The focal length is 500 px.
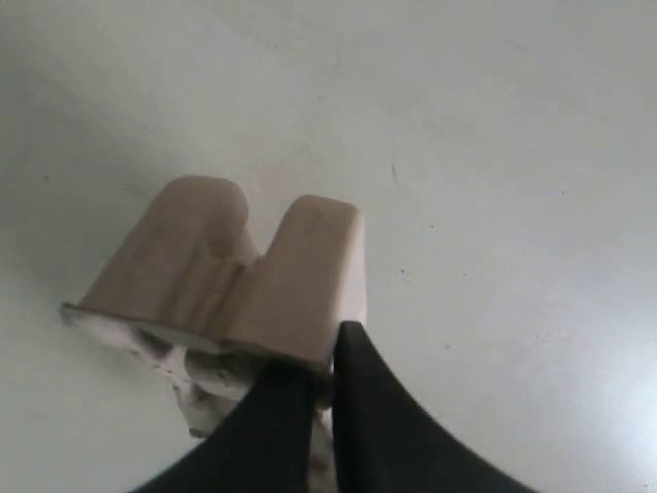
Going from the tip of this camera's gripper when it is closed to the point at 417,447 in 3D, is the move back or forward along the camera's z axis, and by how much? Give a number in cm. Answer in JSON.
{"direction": "back", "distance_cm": 4.6}

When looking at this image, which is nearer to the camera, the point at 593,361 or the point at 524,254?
the point at 524,254

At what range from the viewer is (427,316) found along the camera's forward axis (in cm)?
22.4

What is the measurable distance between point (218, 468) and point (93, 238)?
0.135 metres

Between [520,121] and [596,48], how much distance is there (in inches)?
1.53

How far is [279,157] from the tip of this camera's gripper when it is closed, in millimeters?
87

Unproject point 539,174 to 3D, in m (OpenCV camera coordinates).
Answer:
(0.088, -0.022, 0.211)

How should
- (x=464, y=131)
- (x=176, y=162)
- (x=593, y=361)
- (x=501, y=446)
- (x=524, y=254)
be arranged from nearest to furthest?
(x=501, y=446)
(x=176, y=162)
(x=464, y=131)
(x=524, y=254)
(x=593, y=361)

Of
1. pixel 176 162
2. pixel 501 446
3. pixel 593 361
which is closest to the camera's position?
pixel 501 446

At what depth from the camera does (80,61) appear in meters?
0.159

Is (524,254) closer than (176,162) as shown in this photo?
No

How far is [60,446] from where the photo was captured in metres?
0.206

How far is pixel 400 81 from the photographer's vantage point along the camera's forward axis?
184 millimetres

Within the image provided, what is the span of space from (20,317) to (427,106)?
0.167 m

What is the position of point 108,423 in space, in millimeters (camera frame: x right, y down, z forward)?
(-89, 80, 208)

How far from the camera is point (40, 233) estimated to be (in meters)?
0.175

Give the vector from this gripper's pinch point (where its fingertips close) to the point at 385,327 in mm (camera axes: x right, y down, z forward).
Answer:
(26, 12, 101)

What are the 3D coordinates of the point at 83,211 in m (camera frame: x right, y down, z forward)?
(-0.084, -0.005, 0.175)

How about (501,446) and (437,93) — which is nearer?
(501,446)

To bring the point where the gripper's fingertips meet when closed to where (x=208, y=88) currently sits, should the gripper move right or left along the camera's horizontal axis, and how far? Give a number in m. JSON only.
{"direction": "left", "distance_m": 0.039}

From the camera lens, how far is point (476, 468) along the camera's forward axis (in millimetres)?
69

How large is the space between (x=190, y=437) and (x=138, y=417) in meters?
0.156

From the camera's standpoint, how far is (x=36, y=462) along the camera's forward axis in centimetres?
20.6

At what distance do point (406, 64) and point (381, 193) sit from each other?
0.049 metres

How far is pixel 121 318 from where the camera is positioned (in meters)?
0.100

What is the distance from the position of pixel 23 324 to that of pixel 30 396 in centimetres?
3.2

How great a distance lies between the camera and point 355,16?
0.172 meters
